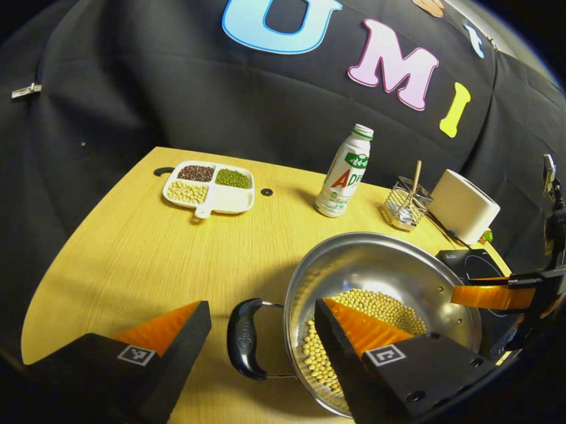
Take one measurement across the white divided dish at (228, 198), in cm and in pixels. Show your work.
Actual size: about 16.5 cm
Edge pixels: (164, 184), (254, 196)
Apparent size = sqrt((254 - 164)^2 + (196 - 184)^2) = 91 px
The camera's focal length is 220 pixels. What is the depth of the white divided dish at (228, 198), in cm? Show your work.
Distance from the camera = focal length * actual size / apparent size = 220 * 16.5 / 91 = 39.9 cm
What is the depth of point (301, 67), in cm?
48.6
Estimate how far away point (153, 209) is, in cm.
31.7
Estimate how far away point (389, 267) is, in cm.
26.6
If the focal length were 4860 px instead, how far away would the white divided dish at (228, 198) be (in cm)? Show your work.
Distance from the camera = focal length * actual size / apparent size = 4860 * 16.5 / 91 = 881.2 cm
